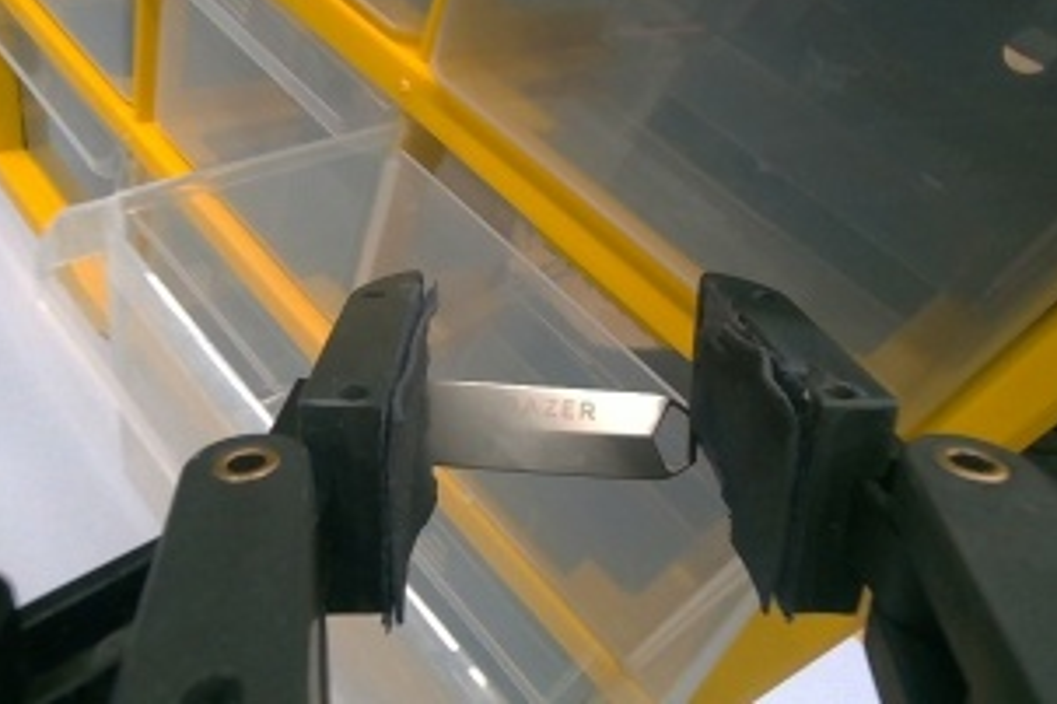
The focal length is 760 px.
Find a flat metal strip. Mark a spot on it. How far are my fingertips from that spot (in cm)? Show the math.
Where the fingertips would meet: at (556, 328), depth ≈ 11.2 cm
Flat metal strip: at (551, 429), depth ≈ 9.8 cm
Forward = object depth - fingertip depth = 9.8 - 11.2 = -1.4 cm
Right of the fingertips ≈ -0.2 cm
Down from the fingertips ≈ 1.2 cm
Distance = √(forward² + right² + down²) = √((-1.4)² + (-0.2)² + 1.2²) = 1.9 cm
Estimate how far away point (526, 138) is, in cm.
15.1
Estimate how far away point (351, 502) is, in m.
0.073
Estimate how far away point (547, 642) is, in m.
0.195
